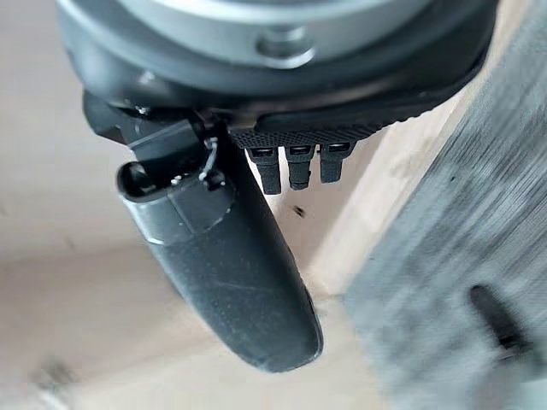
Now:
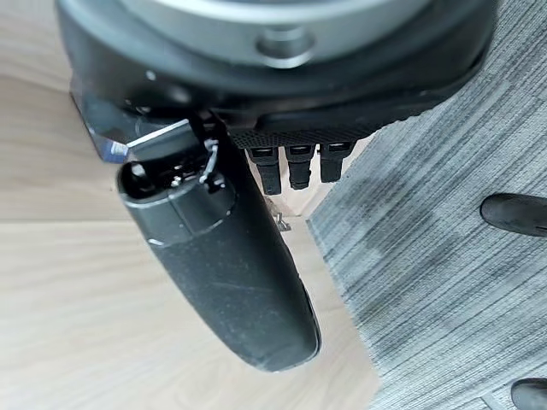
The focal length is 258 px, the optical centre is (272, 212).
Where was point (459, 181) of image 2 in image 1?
[472, 270]
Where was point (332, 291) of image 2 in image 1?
[370, 368]
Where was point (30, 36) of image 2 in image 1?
[125, 220]
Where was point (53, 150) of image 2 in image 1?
[149, 302]
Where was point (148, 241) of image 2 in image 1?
on the gripper
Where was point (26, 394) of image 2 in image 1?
out of view
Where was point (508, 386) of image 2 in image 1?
out of view
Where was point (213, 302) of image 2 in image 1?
on the gripper
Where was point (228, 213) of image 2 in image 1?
on the gripper
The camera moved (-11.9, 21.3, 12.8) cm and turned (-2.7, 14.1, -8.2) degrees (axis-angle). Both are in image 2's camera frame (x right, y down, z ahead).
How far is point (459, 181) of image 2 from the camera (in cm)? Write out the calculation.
Same point in image 1: (472, 270)
Lens distortion: small
Corrected for the turn = (472, 270) rotated by (2.7, -14.1, 8.2) degrees = (376, 270)
Parallax in y = 270 - 181 = 89 px
Pixels from centre = 270 - 212 = 58 px
Depth = (focal length * move down - pixels from centre * move ahead) / parallax = (258 * 21.3 - 58 * 12.8) / 89 = (5495.4 - 742.4) / 89 = 4753 / 89 = 53.4 cm
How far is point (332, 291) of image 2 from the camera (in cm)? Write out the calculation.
Same point in image 1: (370, 368)
Lens distortion: small
Corrected for the turn = (370, 368) rotated by (2.7, -14.1, 8.2) degrees = (281, 352)
Parallax in y = 352 - 291 = 61 px
Pixels from centre = 352 - 212 = 140 px
Depth = (focal length * move down - pixels from centre * move ahead) / parallax = (258 * 21.3 - 140 * 12.8) / 61 = (5495.4 - 1792) / 61 = 3703.4 / 61 = 60.7 cm
